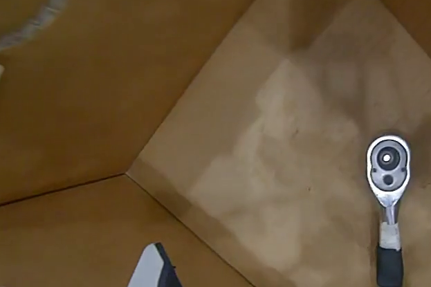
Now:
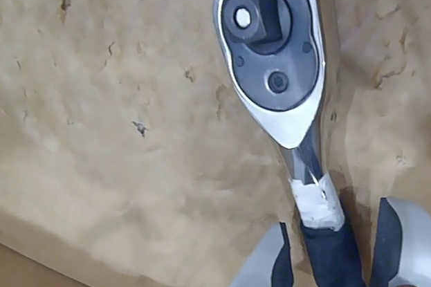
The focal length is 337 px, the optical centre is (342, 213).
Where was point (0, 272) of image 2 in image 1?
[200, 251]
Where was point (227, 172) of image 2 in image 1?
[343, 217]
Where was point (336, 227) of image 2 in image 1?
[397, 249]
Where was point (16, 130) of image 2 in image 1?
[245, 178]
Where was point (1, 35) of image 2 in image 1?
[258, 136]
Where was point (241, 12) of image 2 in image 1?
[384, 154]
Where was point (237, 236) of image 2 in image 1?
[337, 253]
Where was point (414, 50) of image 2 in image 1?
out of view
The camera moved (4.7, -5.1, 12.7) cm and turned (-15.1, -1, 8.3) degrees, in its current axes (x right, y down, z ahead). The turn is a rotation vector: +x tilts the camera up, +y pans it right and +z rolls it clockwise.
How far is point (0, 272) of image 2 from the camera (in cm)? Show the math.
Match in image 1: (200, 251)
Lens distortion: too large to triangulate
Depth by eye ~ 14.6 cm
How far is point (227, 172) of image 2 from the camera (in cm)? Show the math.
Match in image 1: (343, 217)
Lens distortion: small
With the camera's turn undone = (343, 217) rotated by (15.1, 1, -8.3) degrees = (343, 126)
Shift in x = 343 - 227 = 116 px
Pixels from centre = 343 - 342 = 1 px
Depth = (focal length * move right - pixels from centre * move ahead) / shift = (337 * 4.7 - 1 * 12.7) / 116 = (1583.9 - 12.7) / 116 = 1571.2 / 116 = 13.5 cm
